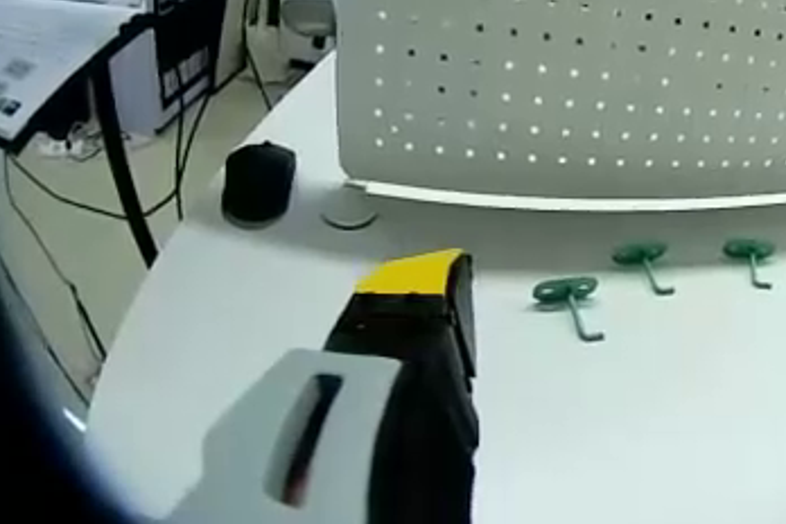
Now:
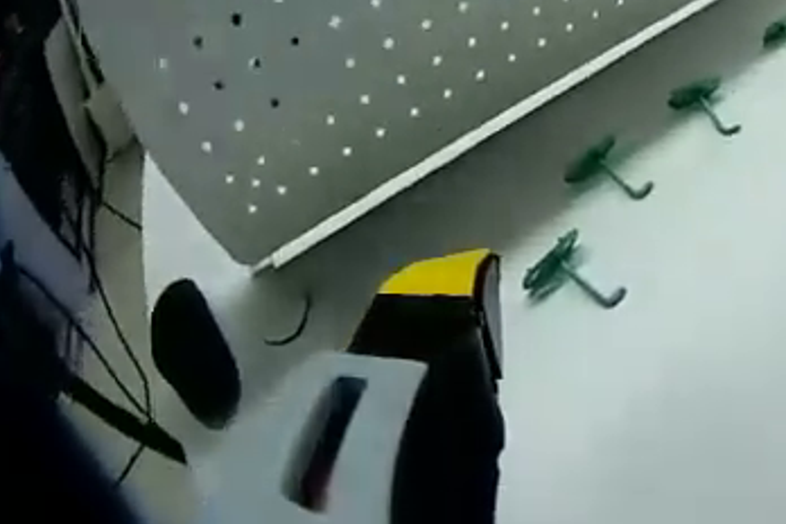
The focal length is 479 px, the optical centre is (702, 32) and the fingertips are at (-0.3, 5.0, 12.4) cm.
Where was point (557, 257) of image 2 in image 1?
[568, 289]
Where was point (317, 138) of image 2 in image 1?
[454, 130]
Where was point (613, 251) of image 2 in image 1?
[616, 315]
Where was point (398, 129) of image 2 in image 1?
[514, 163]
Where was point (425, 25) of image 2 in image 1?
[568, 104]
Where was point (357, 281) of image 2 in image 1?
[418, 232]
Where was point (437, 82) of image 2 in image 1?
[557, 147]
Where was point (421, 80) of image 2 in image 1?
[547, 139]
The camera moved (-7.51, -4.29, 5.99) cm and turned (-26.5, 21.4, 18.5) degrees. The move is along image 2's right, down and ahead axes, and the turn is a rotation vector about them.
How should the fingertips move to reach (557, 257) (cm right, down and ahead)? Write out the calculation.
Same point in image 1: (568, 289)
Lens distortion: too large to triangulate
Depth ≈ 22.3 cm
Right of the camera ≈ -7.6 cm
Down from the camera ≈ 11.8 cm
Offset = (right, down, depth) - fingertips = (-7.6, 11.8, 22.3) - (-0.3, 5.0, 12.4) = (-7.3, 6.8, 9.9) cm
If I closed now, would that point be between the fingertips? no
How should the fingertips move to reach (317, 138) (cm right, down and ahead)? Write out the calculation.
Same point in image 1: (454, 130)
Lens distortion: too large to triangulate
Depth ≈ 19.9 cm
Right of the camera ≈ -21.6 cm
Down from the camera ≈ 6.0 cm
Offset = (right, down, depth) - fingertips = (-21.6, 6.0, 19.9) - (-0.3, 5.0, 12.4) = (-21.3, 1.0, 7.5) cm
If I closed now, would that point be between the fingertips? no
